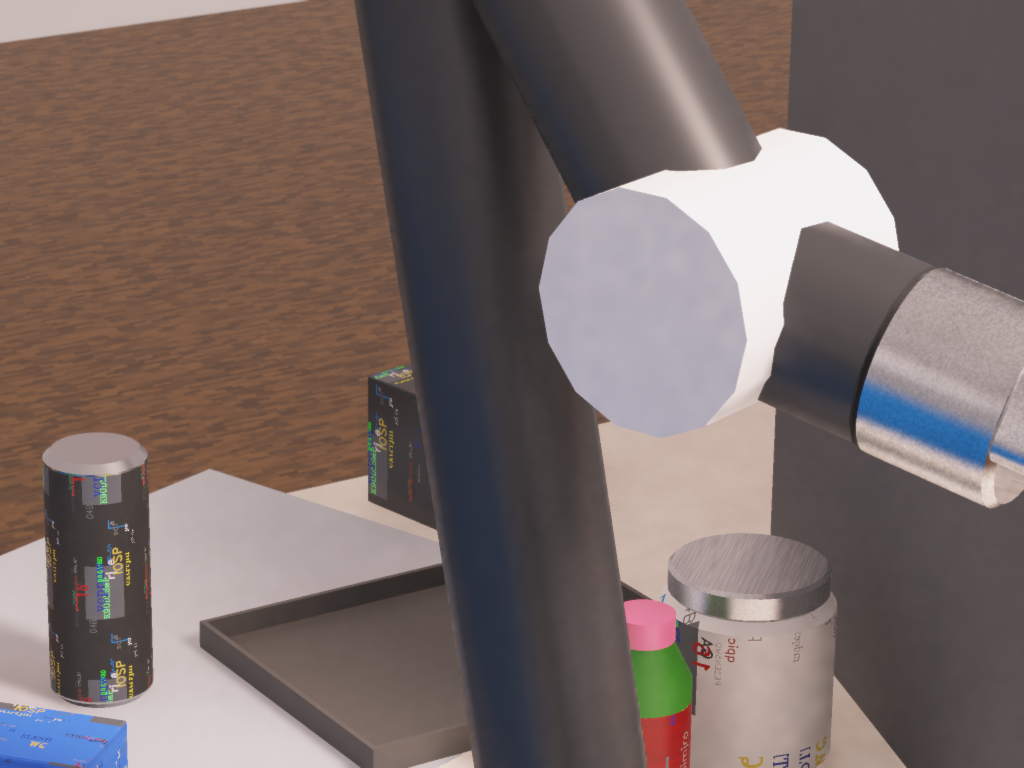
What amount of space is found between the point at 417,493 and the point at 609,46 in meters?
0.841

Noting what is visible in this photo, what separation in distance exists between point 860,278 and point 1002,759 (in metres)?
0.496

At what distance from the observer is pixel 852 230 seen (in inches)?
47.00

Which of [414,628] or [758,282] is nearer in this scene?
[758,282]

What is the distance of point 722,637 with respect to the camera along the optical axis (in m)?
1.671

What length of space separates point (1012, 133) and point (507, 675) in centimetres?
37.7

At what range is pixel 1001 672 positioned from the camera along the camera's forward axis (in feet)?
5.213

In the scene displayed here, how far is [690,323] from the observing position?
3.804 ft

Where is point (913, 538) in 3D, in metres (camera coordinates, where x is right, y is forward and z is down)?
(0.196, 1.691, 0.075)

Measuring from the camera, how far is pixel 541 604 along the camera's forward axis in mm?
1311

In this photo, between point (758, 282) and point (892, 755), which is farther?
point (892, 755)

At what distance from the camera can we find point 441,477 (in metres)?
1.314

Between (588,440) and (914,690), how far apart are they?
44.5 cm

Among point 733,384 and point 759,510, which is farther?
point 759,510

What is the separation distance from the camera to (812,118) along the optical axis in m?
1.795

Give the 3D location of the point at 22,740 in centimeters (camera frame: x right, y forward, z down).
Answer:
(-22.0, 155.5, 16.0)

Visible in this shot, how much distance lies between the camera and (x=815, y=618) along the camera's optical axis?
1683mm

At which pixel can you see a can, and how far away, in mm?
(98, 569), 1746 mm
